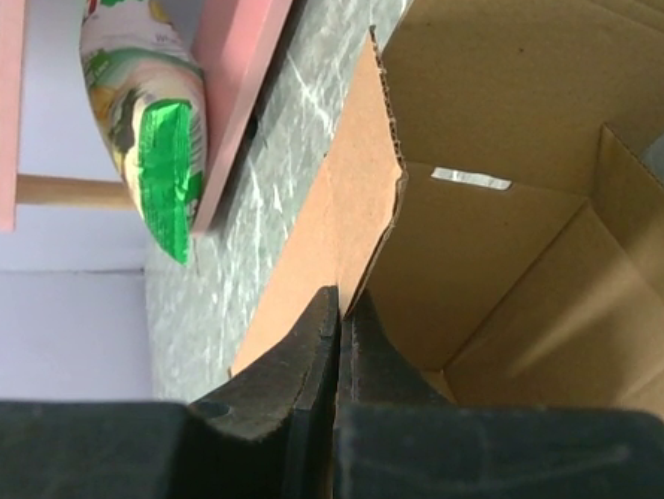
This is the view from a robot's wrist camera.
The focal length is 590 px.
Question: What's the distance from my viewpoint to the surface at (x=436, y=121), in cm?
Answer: 15.3 cm from the camera.

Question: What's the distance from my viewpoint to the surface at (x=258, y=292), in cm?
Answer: 48.9 cm from the camera.

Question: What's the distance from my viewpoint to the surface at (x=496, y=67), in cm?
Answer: 14.2 cm from the camera.

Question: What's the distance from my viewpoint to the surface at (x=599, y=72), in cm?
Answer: 14.8 cm from the camera.

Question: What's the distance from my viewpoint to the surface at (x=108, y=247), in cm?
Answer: 94.1 cm from the camera.

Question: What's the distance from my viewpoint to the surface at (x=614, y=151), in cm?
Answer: 16.8 cm from the camera.

